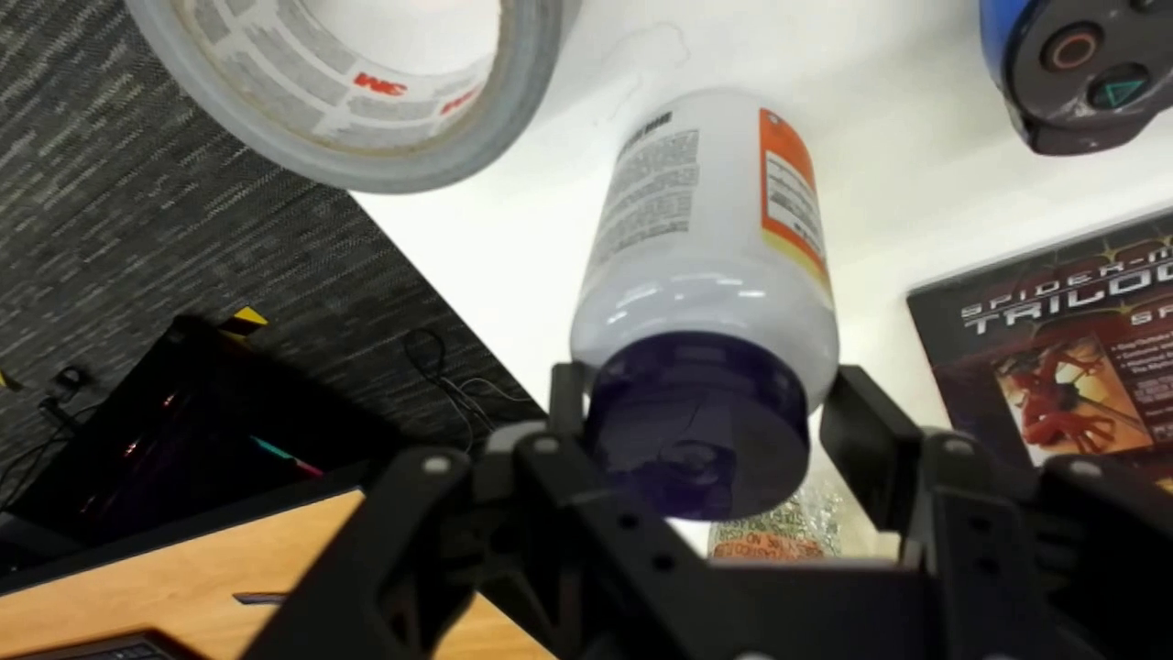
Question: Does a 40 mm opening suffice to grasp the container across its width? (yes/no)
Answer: no

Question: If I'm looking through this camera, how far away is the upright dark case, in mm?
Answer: 210

